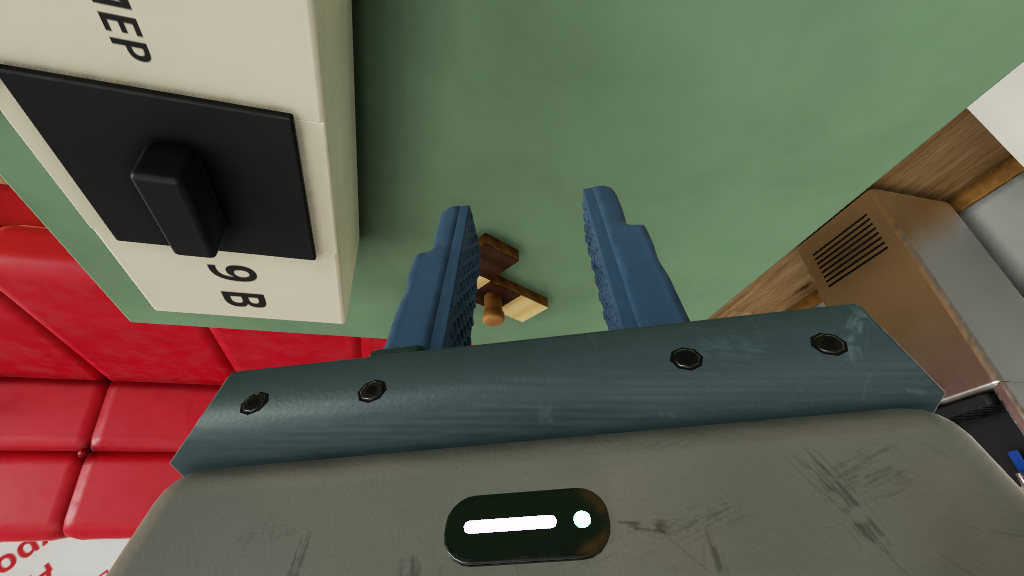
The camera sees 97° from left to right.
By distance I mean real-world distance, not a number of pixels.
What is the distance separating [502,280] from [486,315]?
0.028 meters

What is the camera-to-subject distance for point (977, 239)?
4.496 ft

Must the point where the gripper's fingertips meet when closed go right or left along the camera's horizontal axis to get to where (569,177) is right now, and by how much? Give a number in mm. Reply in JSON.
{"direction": "right", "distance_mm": 26}

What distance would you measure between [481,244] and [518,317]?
9.6 centimetres

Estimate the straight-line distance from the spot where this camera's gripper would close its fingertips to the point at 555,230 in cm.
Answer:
13.0

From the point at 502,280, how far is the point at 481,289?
0.016 metres

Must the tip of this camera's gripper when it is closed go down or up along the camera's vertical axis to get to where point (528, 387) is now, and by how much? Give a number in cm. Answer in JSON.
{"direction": "down", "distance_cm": 3.9}

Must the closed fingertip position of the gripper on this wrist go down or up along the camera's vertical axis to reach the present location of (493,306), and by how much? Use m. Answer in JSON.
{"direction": "down", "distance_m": 0.037}

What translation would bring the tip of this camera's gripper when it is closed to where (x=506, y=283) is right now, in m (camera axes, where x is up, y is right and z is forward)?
(-0.020, -0.010, 0.167)

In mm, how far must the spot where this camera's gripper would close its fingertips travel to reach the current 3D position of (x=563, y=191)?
106

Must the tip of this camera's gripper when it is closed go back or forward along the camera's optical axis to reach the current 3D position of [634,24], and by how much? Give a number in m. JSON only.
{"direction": "forward", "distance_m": 0.022}

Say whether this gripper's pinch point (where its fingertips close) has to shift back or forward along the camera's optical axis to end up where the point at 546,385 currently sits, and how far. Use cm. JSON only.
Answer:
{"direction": "back", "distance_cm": 9.2}

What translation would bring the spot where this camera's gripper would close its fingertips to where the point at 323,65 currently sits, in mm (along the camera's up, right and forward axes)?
(41, -61, -30)

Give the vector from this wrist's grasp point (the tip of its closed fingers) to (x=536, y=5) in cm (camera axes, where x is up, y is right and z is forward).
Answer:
(8.6, 0.3, 1.4)

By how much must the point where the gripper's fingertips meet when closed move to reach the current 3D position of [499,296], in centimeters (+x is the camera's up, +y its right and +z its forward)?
(-3.0, -1.5, 16.8)

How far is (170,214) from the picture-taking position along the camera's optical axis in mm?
147

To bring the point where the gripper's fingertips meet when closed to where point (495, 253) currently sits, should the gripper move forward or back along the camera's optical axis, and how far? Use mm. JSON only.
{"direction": "forward", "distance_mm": 129}

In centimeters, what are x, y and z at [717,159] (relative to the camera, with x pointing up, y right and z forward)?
(7.0, 11.1, 24.6)

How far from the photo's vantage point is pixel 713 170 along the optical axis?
0.830ft

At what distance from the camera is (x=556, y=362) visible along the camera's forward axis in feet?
0.241
